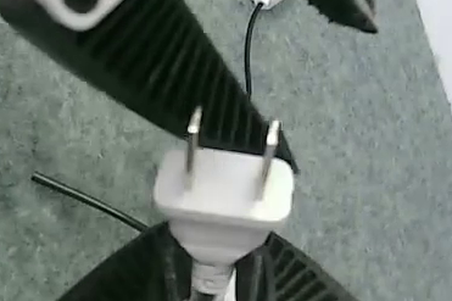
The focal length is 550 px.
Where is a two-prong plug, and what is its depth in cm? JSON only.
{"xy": [222, 199], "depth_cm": 9.8}
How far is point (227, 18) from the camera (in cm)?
41.3
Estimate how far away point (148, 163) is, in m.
0.353
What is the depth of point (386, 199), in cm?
48.1
